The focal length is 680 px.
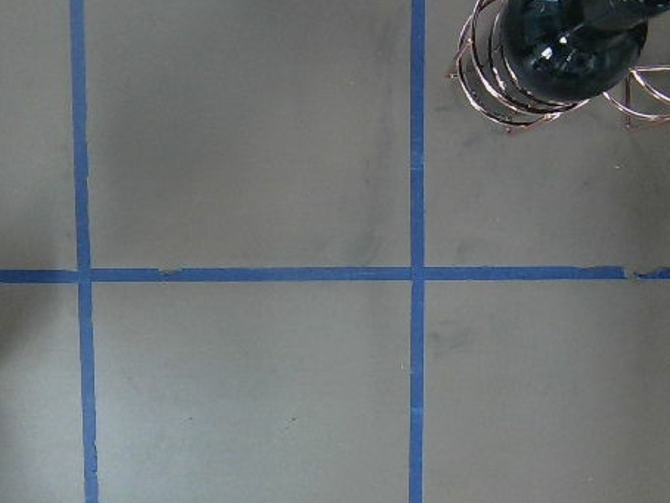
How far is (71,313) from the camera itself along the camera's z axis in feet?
1.69

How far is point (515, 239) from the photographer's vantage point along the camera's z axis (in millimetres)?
492

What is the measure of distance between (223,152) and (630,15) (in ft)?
1.03

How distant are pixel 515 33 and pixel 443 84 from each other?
160mm

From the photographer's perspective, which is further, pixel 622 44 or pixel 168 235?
pixel 168 235

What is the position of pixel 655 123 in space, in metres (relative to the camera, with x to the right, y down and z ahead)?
(0.231, -0.093, 0.477)

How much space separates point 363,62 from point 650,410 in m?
0.33

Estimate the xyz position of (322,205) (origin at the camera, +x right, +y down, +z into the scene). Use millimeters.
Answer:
(-9, -33, 499)

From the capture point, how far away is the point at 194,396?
1.685 feet

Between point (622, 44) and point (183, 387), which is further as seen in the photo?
point (183, 387)

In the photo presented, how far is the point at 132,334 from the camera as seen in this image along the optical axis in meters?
0.51

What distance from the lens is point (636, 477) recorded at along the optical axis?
0.50 metres

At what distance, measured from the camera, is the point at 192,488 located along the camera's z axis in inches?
20.40

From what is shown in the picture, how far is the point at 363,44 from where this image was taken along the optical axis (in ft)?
1.61

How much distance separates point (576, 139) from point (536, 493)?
0.27 m

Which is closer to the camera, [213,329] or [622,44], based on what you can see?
[622,44]

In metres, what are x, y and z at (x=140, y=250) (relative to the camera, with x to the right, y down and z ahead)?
(-0.140, -0.001, 0.509)

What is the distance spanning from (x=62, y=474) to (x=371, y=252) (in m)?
0.28

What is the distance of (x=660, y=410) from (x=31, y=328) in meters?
0.47

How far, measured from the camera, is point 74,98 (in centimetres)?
50.5

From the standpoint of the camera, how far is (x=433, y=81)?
0.49 metres
